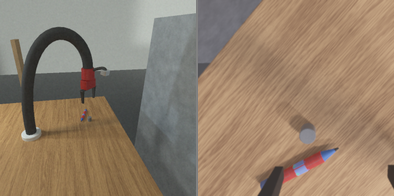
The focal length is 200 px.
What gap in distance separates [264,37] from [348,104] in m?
0.153

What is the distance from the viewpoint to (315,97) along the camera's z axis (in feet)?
0.978

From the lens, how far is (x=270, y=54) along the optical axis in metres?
0.294

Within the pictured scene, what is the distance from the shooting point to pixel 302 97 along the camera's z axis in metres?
0.300

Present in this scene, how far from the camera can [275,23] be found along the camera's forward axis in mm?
286

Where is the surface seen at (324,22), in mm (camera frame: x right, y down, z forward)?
(39, -105, 278)

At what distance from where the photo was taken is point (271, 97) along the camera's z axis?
305 mm

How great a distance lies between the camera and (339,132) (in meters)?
0.303

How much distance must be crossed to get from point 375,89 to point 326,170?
149 millimetres

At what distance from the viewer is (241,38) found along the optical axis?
294mm

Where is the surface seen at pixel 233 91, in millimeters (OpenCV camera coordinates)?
(-90, -9, 309)

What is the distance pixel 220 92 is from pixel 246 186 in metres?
0.152

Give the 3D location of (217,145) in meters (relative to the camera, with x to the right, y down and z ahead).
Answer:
(-0.116, 0.072, 0.326)

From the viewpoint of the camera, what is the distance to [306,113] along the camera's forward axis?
11.95 inches

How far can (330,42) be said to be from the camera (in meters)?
0.282
